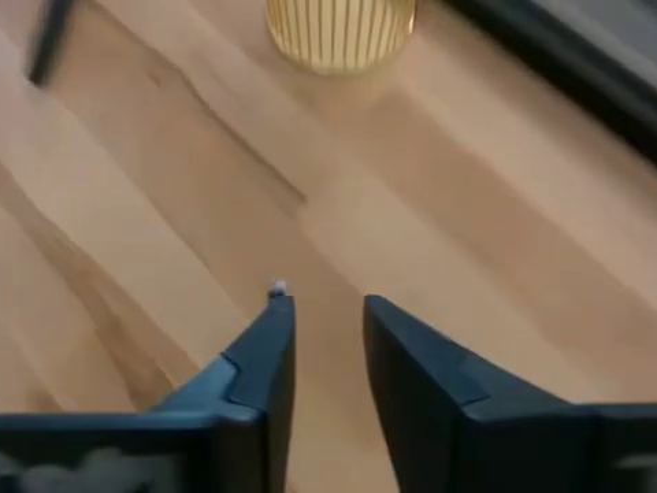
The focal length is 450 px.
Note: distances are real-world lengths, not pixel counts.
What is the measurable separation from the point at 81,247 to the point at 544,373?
21.5 cm

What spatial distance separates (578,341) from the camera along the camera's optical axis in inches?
7.74

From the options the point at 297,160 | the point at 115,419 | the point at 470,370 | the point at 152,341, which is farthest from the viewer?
the point at 297,160

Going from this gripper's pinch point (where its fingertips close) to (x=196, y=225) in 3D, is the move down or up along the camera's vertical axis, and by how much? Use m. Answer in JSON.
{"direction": "up", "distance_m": 0.028}

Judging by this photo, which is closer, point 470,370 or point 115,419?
point 115,419

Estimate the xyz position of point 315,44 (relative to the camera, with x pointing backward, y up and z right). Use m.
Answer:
(-0.214, 0.098, -0.007)

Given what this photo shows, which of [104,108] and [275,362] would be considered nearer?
[275,362]

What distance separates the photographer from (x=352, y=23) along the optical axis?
201mm

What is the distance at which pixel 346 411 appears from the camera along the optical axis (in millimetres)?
189

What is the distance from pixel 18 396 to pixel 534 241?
24.1 centimetres

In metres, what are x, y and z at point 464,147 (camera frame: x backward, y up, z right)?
(-0.217, 0.048, 0.065)

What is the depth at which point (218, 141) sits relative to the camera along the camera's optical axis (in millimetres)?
216

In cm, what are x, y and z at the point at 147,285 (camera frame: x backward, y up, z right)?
(-19.9, -1.8, -8.4)

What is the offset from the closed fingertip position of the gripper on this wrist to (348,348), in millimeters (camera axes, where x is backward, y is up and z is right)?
(-85, -27, 6)

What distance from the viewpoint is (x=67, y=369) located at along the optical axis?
0.190 m

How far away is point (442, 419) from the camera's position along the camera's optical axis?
0.217ft

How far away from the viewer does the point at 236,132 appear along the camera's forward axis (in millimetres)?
218

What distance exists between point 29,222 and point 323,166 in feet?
0.480

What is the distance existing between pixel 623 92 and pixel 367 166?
12.0cm

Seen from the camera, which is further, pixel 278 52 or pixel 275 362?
pixel 278 52

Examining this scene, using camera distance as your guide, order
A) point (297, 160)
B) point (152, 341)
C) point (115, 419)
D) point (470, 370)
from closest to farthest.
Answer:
point (115, 419)
point (470, 370)
point (152, 341)
point (297, 160)

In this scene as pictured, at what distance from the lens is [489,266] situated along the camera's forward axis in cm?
20.4

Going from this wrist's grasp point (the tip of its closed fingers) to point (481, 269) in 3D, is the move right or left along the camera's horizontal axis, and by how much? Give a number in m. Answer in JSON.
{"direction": "right", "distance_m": 0.065}

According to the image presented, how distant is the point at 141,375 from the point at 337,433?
8.9 centimetres

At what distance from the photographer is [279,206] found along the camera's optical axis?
209mm

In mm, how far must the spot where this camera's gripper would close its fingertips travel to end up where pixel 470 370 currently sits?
44

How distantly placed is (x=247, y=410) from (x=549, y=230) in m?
0.189
